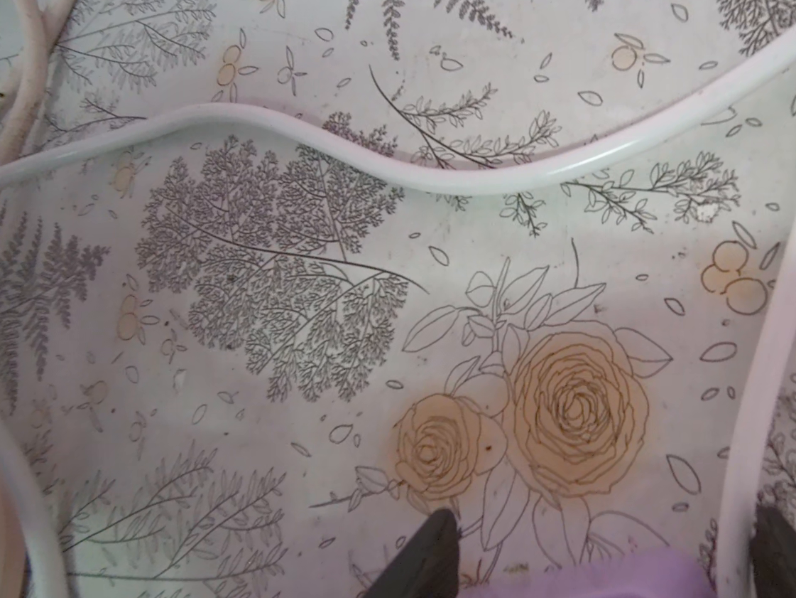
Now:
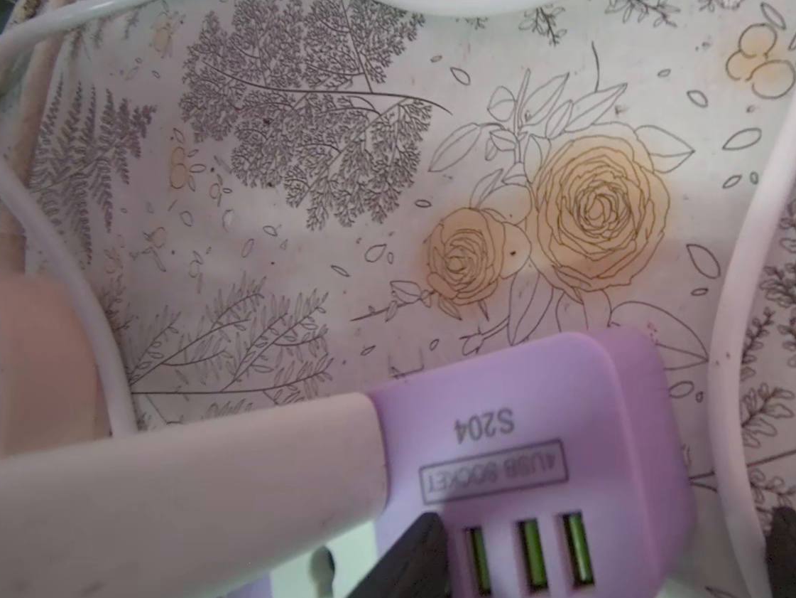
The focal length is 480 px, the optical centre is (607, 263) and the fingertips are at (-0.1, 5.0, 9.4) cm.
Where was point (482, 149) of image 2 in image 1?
[459, 333]
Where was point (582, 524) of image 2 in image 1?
out of view
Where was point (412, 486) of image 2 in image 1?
out of view
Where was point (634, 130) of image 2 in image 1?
[613, 331]
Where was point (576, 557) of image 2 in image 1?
out of view
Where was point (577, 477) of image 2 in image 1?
out of view
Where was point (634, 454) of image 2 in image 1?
out of view
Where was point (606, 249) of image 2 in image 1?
[585, 453]
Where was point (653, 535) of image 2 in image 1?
out of view
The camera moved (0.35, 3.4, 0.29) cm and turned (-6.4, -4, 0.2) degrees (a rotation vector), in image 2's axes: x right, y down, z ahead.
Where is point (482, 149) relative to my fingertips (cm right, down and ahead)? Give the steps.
In image 1: (459, 333)
Lens distortion: small, but non-square pixels can throw off triangulation
Depth by eye ≈ 13.8 cm
Right of the camera ≈ -3.6 cm
Down from the camera ≈ -3.1 cm
From the fingertips = (right, down, depth) - fingertips = (-3.6, -3.1, 13.8) - (-0.1, 5.0, 9.4) = (-3.5, -8.1, 4.4) cm
Would closing now pinch that exact spot? no
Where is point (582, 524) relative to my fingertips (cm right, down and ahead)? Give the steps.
In image 1: out of view, so can't triangulate
Depth by eye ≈ 8.2 cm
Right of the camera ≈ -0.4 cm
Down from the camera ≈ 4.2 cm
From the fingertips = (right, down, depth) - fingertips = (-0.4, 4.2, 8.2) - (-0.1, 5.0, 9.4) = (-0.3, -0.8, -1.2) cm
Would closing now pinch that exact spot? maybe
